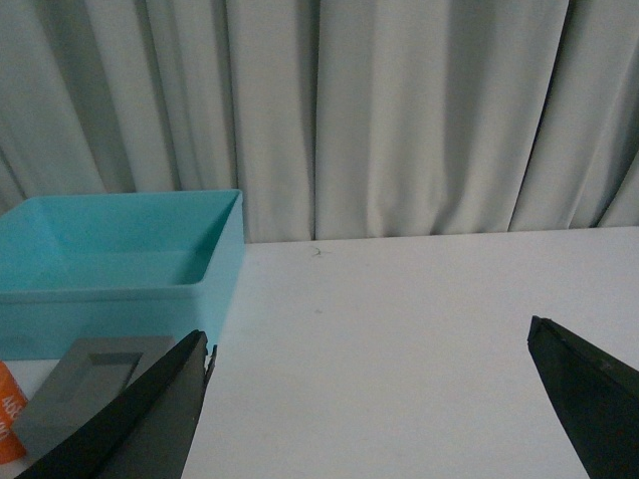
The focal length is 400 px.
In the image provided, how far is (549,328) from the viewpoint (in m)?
0.093

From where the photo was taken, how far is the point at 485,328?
46.7 cm

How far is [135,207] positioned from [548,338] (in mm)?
575

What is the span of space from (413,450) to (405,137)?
1.245 feet

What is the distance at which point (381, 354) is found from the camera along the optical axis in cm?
43.7

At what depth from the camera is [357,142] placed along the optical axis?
0.530 m

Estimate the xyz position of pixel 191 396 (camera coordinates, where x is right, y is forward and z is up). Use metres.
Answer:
(-0.029, 0.088, -0.035)

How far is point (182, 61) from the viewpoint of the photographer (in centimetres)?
46.9

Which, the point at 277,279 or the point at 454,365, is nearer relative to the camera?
the point at 454,365

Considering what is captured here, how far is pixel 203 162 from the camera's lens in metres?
0.539

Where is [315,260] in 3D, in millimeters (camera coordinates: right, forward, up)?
(-5, 595, -31)

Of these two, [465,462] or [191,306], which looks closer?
[465,462]

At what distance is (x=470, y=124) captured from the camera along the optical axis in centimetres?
53.2

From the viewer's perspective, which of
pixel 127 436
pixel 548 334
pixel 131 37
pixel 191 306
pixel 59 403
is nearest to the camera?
pixel 127 436

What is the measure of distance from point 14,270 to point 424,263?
0.563 metres

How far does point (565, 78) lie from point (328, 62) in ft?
0.981

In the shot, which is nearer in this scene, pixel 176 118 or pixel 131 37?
pixel 131 37

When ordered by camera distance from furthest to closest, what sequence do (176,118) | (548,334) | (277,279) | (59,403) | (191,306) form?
(277,279)
(176,118)
(191,306)
(59,403)
(548,334)

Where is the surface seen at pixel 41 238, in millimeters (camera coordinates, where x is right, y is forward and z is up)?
(-402, 573, 1)

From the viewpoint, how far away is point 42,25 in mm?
461

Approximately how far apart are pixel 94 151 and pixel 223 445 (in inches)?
16.89

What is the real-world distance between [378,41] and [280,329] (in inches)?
14.00

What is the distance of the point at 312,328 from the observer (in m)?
0.473
